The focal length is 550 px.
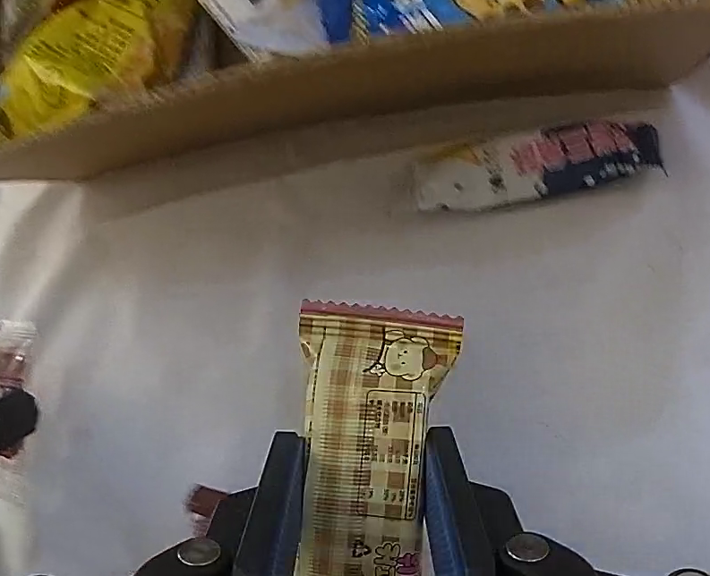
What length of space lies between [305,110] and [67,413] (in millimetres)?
161

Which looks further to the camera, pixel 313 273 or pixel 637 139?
pixel 313 273

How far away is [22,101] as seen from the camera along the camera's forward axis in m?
0.18

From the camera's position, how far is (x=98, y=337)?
21.7 cm

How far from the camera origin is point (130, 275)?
0.722 feet

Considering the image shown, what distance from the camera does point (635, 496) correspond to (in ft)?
0.43

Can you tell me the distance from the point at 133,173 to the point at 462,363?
0.563ft

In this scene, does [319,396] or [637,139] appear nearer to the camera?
[319,396]

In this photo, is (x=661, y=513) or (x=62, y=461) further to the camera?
(x=62, y=461)

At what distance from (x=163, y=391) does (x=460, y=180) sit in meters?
0.13

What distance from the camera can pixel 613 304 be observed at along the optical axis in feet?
0.49

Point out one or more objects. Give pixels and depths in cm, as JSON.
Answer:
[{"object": "white-and-navy pillow-shaped snack pack", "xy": [537, 158], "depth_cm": 16.2}]

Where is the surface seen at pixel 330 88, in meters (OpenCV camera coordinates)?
(-0.007, -0.055, 0.147)

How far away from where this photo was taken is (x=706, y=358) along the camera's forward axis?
0.442 ft

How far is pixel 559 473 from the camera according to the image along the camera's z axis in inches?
5.57

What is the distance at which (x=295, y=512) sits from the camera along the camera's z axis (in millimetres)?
94

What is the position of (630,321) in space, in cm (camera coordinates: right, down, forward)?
(8.0, 0.9, 14.7)

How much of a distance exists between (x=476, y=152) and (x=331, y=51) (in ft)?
0.23
